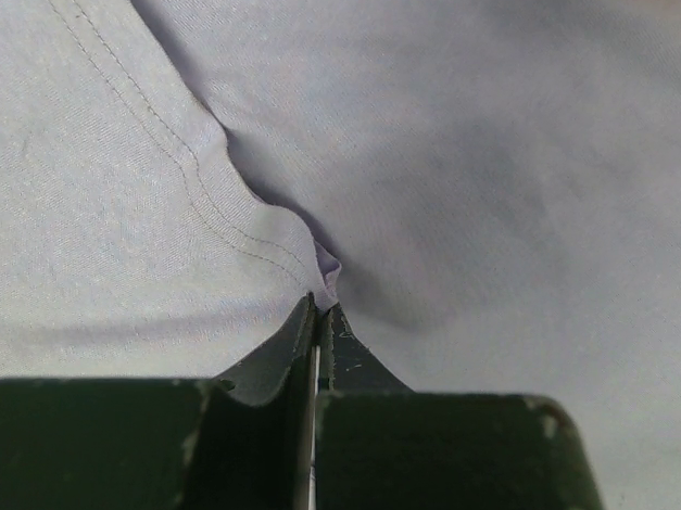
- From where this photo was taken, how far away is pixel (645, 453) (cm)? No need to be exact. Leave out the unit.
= 19
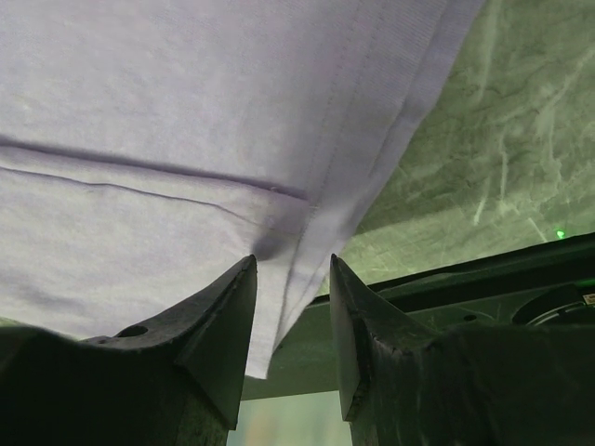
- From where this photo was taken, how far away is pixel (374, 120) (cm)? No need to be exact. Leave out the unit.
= 12
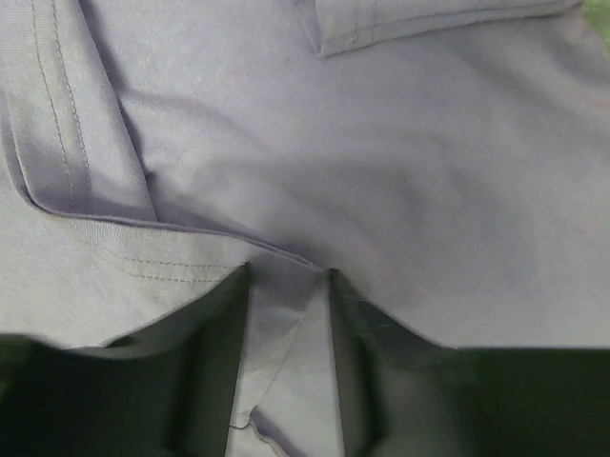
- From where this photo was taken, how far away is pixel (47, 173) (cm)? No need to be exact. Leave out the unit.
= 14
